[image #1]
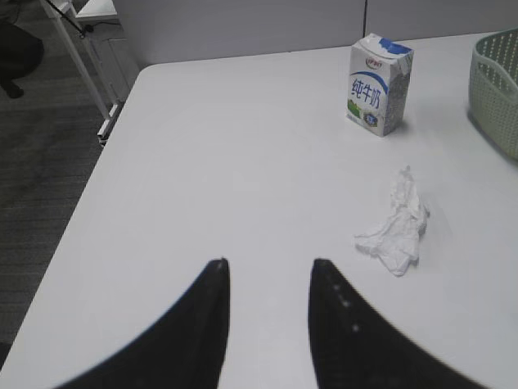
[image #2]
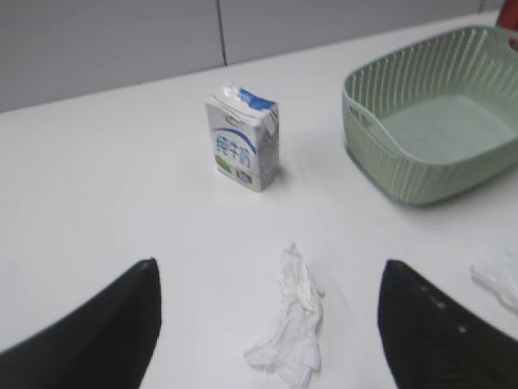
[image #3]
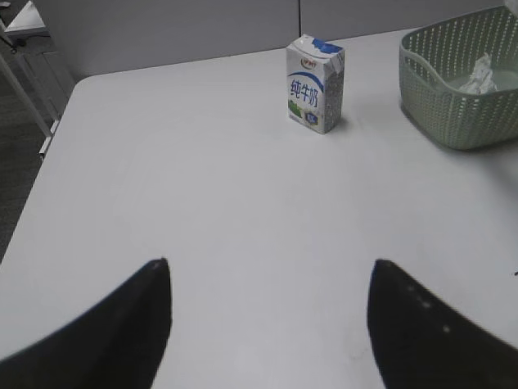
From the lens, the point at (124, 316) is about 9 cm away.
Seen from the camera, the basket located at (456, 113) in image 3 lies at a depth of 41 cm.
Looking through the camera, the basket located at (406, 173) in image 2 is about 33 cm away.
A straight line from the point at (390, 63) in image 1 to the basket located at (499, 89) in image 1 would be 11 cm long.
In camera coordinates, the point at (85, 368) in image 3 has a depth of 7 cm.
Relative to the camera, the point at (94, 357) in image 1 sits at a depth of 35 cm.
